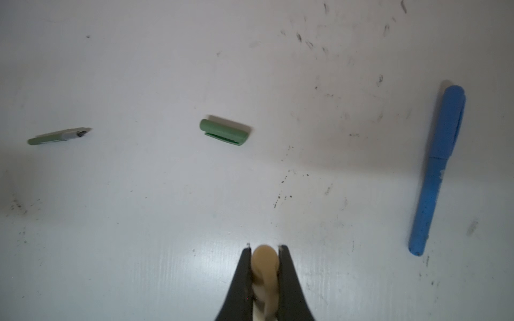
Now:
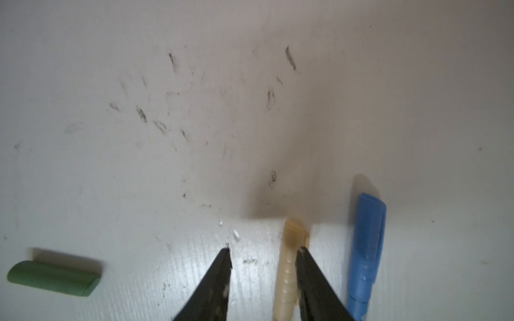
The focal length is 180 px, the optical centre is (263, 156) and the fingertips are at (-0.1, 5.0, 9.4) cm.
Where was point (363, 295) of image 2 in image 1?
[444, 153]
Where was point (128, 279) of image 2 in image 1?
[265, 140]
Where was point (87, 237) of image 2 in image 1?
[246, 110]
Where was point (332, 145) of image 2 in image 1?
[426, 60]
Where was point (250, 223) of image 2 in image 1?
[359, 108]
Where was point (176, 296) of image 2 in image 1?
[296, 155]
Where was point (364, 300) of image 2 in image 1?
[444, 157]
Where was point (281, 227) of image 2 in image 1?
[381, 113]
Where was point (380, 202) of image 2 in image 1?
[461, 90]
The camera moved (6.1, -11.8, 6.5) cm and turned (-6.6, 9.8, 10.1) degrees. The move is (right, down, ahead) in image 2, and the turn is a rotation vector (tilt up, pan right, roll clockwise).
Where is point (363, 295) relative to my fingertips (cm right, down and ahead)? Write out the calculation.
In image 1: (444, 153)
Lens distortion: small
With the camera's turn undone = (444, 153) rotated by (6.6, -9.8, -10.1) degrees = (389, 108)
Disparity in y = 108 - 295 = -187 px
Pixels from centre = 108 - 156 = -48 px
Depth = (focal length × move down - pixels from centre × move ahead) / disparity = (180 × (-11.8) - (-48) × 6.5) / (-187) = (-2124 - (-312)) / (-187) = -1812 / (-187) = 9.7 cm
Right of the camera ≈ 5.4 cm
Down from the camera ≈ 7.0 cm
From the fingertips = (right, down, depth) - fingertips = (5.4, 7.0, 9.7) - (-0.1, 5.0, 9.4) = (5.5, 2.0, 0.3) cm
Between the fingers? no
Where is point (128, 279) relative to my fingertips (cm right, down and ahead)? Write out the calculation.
In image 1: (265, 140)
Lens distortion: small
With the camera's turn undone = (265, 140) rotated by (6.6, -9.8, -10.1) degrees = (229, 121)
Disparity in y = 121 - 279 = -158 px
Pixels from centre = 121 - 156 = -35 px
Depth = (focal length × move down - pixels from centre × move ahead) / disparity = (180 × (-11.8) - (-35) × 6.5) / (-158) = (-2124 - (-227.5)) / (-158) = -1896.5 / (-158) = 12.0 cm
Right of the camera ≈ -9.1 cm
Down from the camera ≈ 7.7 cm
From the fingertips = (right, down, depth) - fingertips = (-9.1, 7.7, 12.0) - (-0.1, 5.0, 9.4) = (-9.0, 2.7, 2.6) cm
Between the fingers? no
